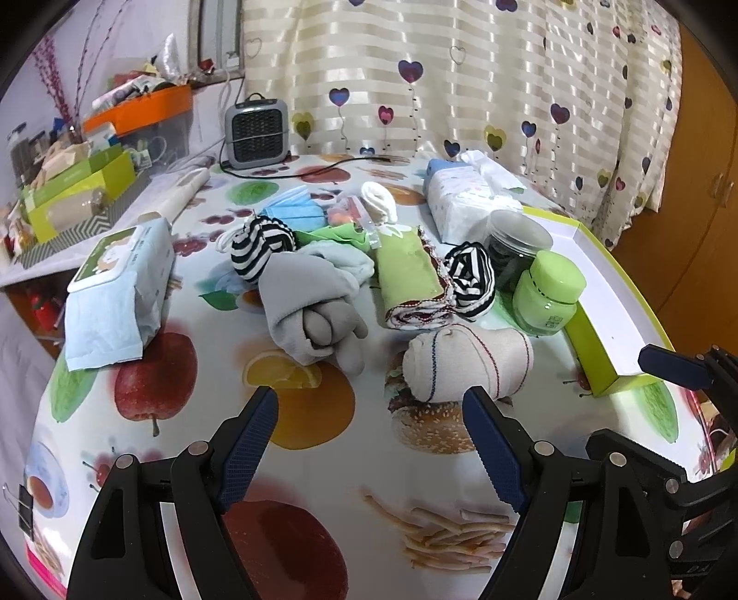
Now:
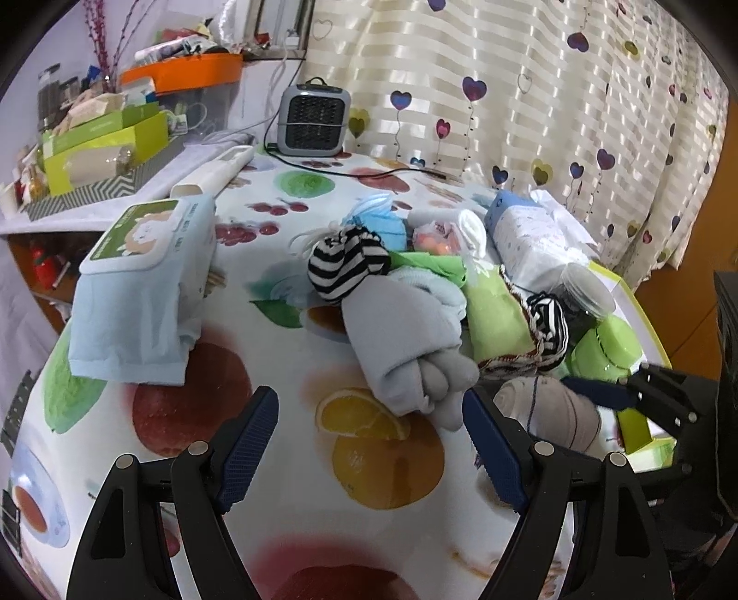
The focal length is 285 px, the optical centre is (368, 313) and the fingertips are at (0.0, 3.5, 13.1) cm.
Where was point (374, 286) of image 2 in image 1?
[275, 260]
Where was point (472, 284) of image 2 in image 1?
[377, 245]
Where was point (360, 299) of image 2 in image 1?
[267, 273]
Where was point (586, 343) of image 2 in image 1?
[522, 285]
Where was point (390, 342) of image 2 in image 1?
[279, 300]
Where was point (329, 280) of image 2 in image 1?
[243, 263]
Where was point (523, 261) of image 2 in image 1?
[447, 219]
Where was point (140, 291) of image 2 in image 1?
[110, 297]
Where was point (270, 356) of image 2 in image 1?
[212, 334]
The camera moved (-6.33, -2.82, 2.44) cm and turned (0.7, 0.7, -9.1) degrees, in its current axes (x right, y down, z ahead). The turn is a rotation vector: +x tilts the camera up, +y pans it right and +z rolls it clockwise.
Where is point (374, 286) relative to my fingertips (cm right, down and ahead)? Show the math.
Same point in image 1: (275, 260)
Lens distortion: small
Corrected for the turn = (275, 260) rotated by (-0.7, -0.7, 9.1) degrees = (281, 249)
Shift in x = 281 - 374 = -93 px
Pixels from centre = 281 - 368 = -87 px
Depth = (focal length · move right - pixels from centre · move ahead) / shift = (285 · (-6.33) - (-87) · 2.44) / (-93) = (-1804.05 - (-212.28)) / (-93) = -1591.77 / (-93) = 17.1 cm
Right of the camera = (x - centre x) · depth / focal length = (374 - 368) · 17.1 / 285 = 0.4 cm
Down from the camera = (y - centre y) · depth / focal length = (286 - 313) · 17.1 / 285 = -1.6 cm
From the fingertips = (right, down, depth) - fingertips = (0.4, -1.6, 17.1) - (0.0, 3.5, 13.1) = (0.4, -5.1, 4.0) cm
Between the fingers? no
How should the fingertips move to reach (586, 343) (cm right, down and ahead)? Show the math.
Same point in image 1: (522, 285)
Lens distortion: too large to triangulate
Depth ≈ 19.9 cm
Right of the camera ≈ 19.6 cm
Down from the camera ≈ 2.6 cm
From the fingertips = (right, down, depth) - fingertips = (19.6, 2.6, 19.9) - (0.0, 3.5, 13.1) = (19.6, -0.9, 6.8) cm
Between the fingers? no
